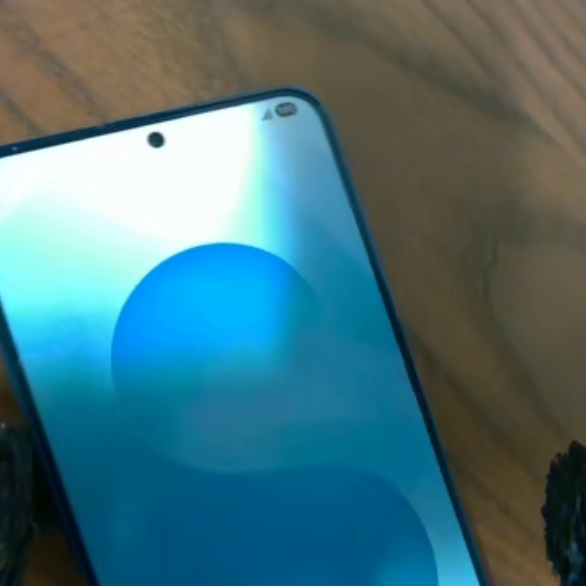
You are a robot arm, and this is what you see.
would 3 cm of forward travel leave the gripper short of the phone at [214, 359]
No.
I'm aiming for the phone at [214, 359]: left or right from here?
left
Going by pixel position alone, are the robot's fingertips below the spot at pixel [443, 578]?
No.
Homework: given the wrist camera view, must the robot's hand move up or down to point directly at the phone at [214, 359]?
up
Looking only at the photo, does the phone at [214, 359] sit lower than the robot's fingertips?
No.
